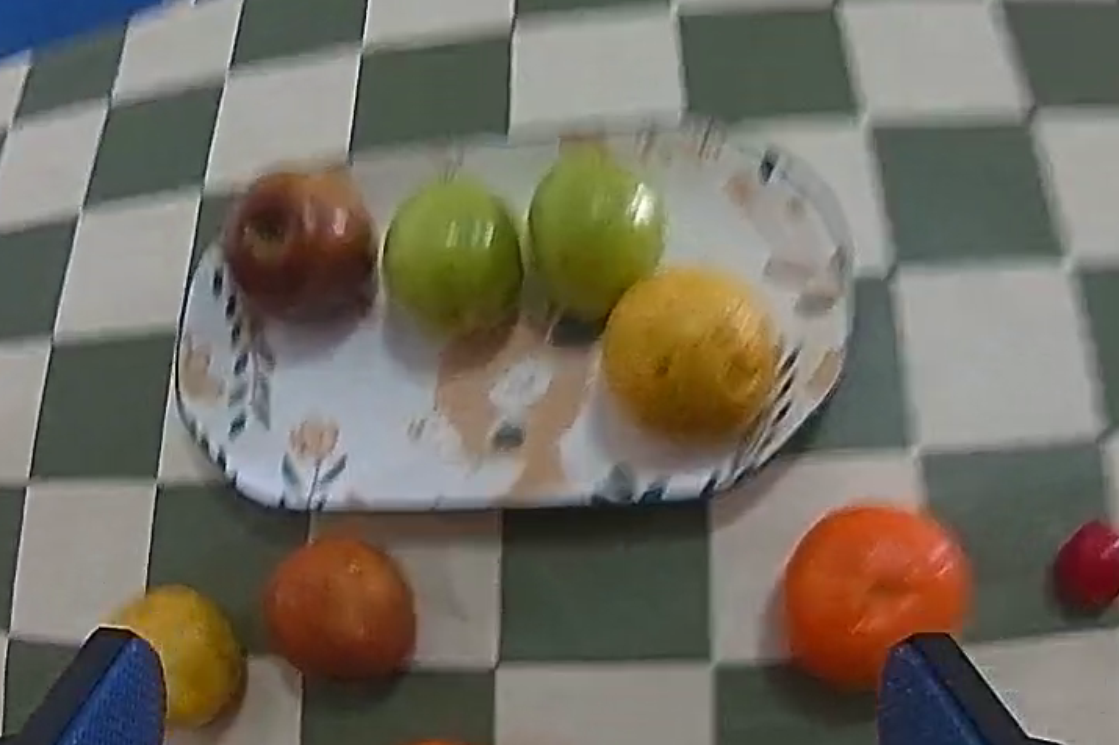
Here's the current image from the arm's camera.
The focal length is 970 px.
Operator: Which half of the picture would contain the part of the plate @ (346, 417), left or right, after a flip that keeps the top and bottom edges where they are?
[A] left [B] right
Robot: [B] right
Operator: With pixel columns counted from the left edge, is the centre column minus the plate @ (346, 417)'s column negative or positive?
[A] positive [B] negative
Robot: [A] positive
